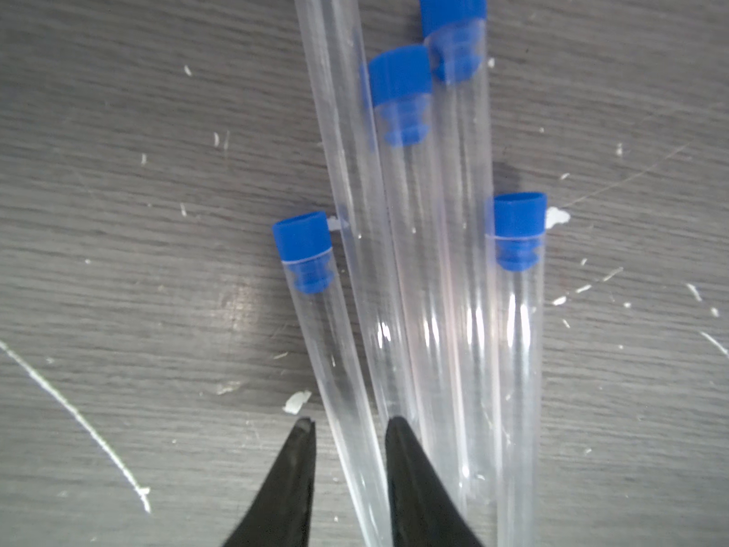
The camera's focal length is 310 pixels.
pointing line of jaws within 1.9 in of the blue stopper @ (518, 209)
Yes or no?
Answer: No
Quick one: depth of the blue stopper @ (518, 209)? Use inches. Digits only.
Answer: 3.3
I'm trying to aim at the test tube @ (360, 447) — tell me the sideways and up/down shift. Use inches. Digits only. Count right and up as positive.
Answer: [0.3, -0.8]
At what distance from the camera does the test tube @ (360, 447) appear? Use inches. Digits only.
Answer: 4.5
